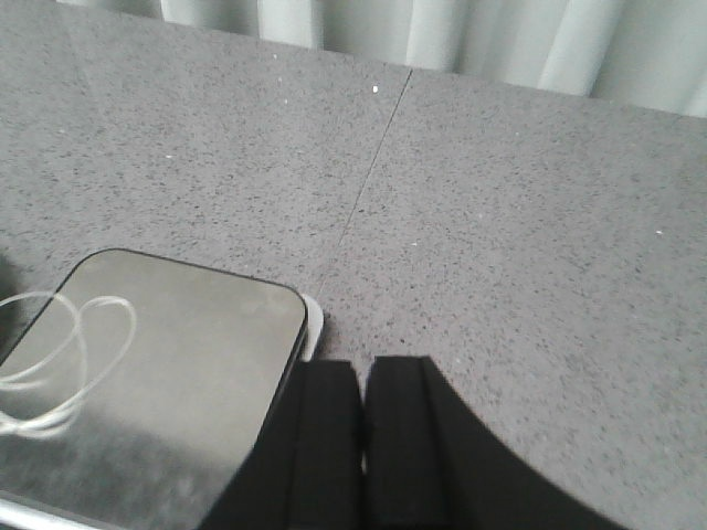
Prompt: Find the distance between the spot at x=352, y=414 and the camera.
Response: Maybe 0.09 m.

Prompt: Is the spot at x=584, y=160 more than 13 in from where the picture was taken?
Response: Yep.

